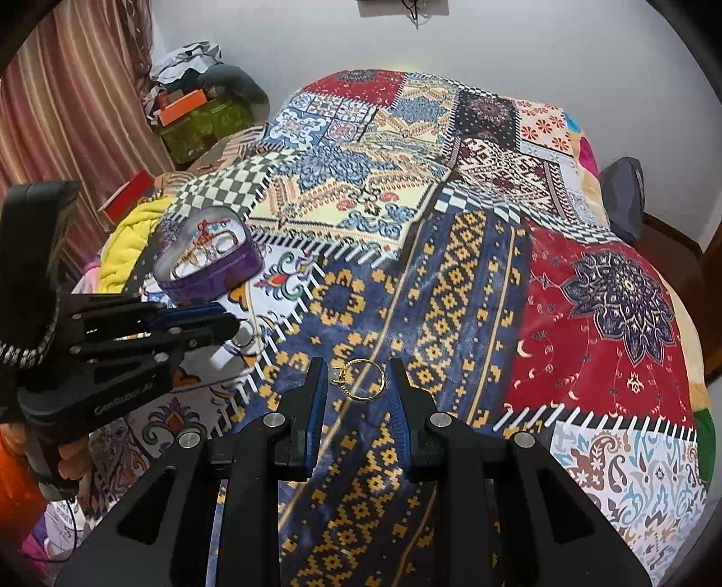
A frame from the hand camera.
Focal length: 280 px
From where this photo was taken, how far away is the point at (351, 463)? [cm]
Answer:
approximately 13.7 centimeters
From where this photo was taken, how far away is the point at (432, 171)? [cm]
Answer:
approximately 31.9 centimeters
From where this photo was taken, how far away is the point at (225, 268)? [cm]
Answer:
approximately 21.0 centimeters
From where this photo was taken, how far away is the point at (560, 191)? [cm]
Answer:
approximately 35.0 centimeters
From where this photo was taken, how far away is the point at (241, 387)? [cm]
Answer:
approximately 17.2 centimeters
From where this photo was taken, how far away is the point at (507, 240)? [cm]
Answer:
approximately 18.2 centimeters
